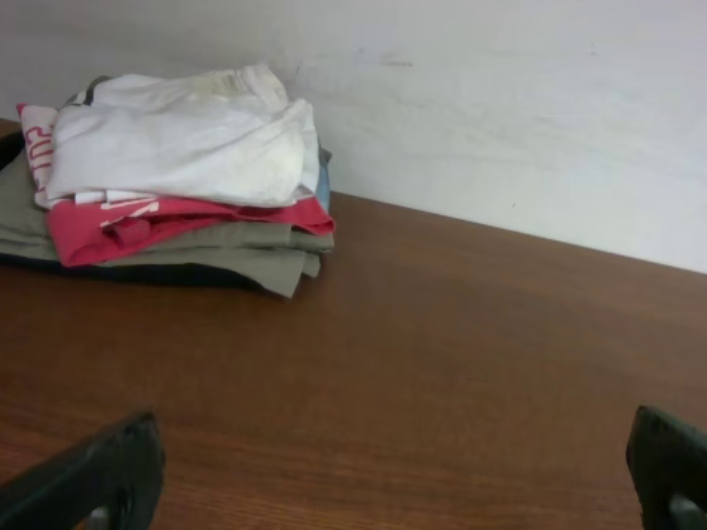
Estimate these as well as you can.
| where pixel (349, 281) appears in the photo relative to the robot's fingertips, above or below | above |
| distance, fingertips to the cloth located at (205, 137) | 0.355 m |
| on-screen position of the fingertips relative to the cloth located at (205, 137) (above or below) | below |
